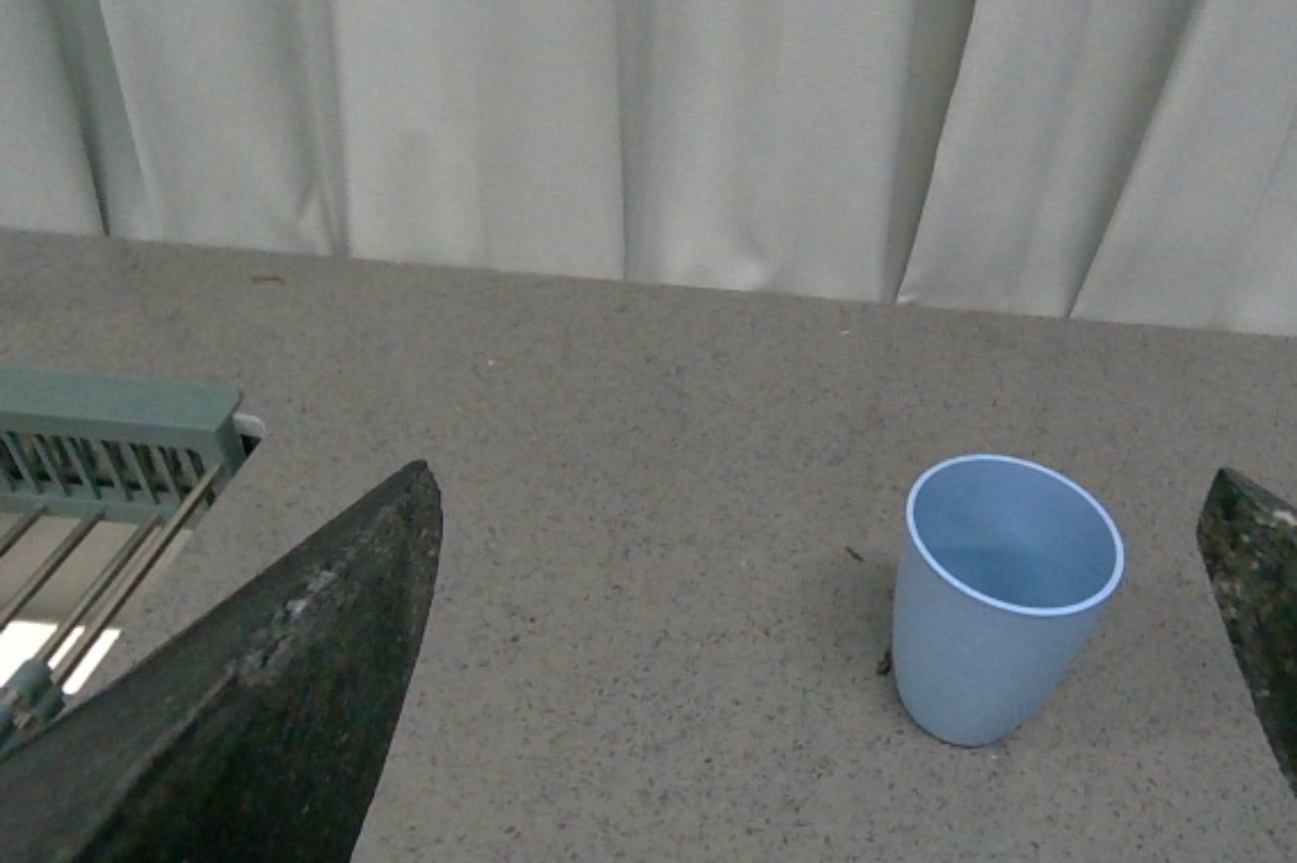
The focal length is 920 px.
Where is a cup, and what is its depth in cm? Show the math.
Position in the image: (1012, 565)
Edges: (986, 742), (1025, 461)
Size in the image = sqrt((1025 - 986)^2 + (742 - 461)^2) = 284 px
Physical size ≈ 11.3 cm
Distance from the camera = focal length * physical size / size in the image = 920 * 11.3 / 284 = 36.6 cm
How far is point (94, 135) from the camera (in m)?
0.652
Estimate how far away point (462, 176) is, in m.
0.634
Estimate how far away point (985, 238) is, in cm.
62.7
